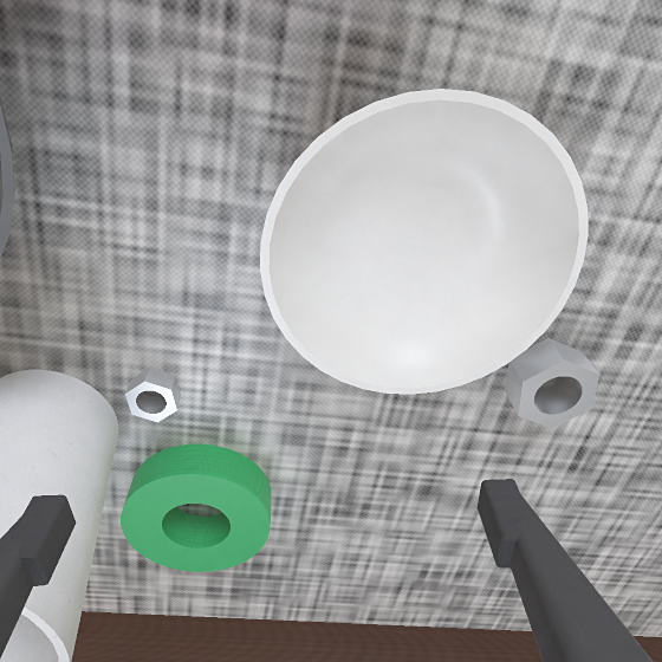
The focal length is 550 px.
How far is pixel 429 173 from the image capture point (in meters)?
0.19

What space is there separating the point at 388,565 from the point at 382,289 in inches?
7.13

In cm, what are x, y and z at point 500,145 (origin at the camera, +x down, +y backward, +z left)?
(-6.0, -17.9, -5.5)

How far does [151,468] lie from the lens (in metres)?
0.25

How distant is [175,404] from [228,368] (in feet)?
0.09

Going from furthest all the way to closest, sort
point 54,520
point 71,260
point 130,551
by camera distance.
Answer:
point 130,551, point 71,260, point 54,520

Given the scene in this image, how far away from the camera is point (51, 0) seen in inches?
6.40

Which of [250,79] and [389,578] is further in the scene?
[389,578]

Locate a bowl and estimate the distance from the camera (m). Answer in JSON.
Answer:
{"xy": [423, 241], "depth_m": 0.205}

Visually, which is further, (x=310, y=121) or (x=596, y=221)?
(x=596, y=221)

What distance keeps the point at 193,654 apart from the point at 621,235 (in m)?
0.56

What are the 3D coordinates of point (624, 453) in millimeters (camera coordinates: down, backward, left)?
(62, -277, -148)

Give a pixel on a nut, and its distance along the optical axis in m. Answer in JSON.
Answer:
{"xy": [150, 403], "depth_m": 0.239}

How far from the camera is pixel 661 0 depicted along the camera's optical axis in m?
0.17

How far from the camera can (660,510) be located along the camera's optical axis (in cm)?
30.1

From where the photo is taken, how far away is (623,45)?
0.583ft

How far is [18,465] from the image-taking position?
18.2 centimetres

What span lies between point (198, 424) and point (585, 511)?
0.697 feet

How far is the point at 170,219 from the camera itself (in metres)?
0.20
